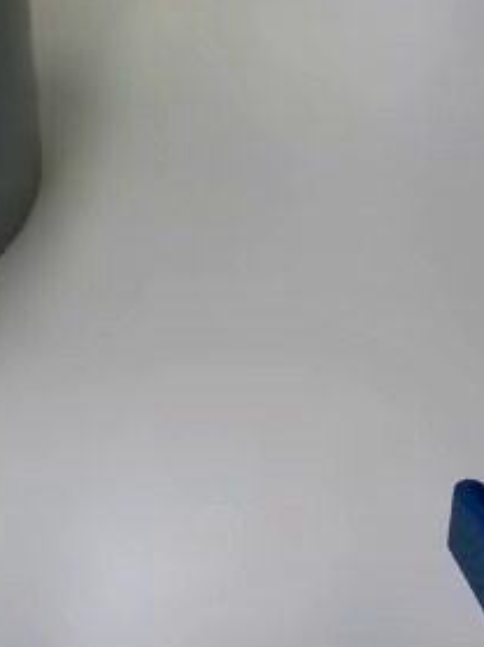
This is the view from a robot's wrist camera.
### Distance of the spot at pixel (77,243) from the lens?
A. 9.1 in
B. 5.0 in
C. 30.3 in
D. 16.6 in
D. 16.6 in

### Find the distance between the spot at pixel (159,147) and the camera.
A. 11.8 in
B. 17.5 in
B. 17.5 in

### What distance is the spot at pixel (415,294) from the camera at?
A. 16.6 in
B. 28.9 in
A. 16.6 in

